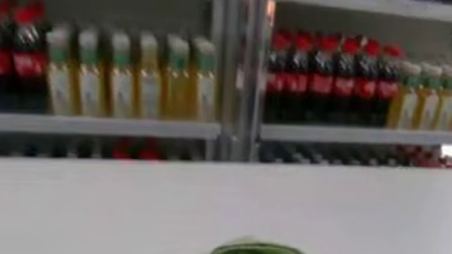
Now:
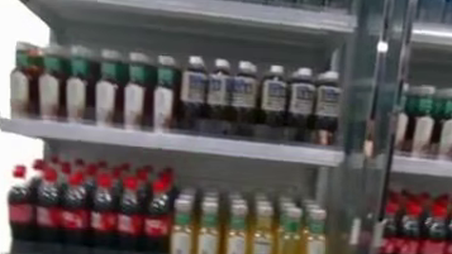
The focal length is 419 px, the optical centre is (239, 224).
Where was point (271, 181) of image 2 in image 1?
[162, 17]
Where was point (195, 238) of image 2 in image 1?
[75, 77]
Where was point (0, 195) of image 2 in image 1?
out of view
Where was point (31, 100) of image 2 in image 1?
out of view
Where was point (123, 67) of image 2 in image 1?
out of view
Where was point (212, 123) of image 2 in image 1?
out of view
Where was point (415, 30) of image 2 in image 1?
out of view
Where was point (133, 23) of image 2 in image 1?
out of view
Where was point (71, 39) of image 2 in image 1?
out of view
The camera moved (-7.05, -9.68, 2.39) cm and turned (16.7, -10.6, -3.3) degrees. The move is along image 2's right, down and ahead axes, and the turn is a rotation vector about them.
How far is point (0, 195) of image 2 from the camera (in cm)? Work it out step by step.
Match in image 1: out of view, so can't triangulate
Estimated depth ≈ 162.2 cm
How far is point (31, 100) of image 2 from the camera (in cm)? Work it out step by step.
Match in image 1: out of view, so can't triangulate
Estimated depth ≈ 105.9 cm
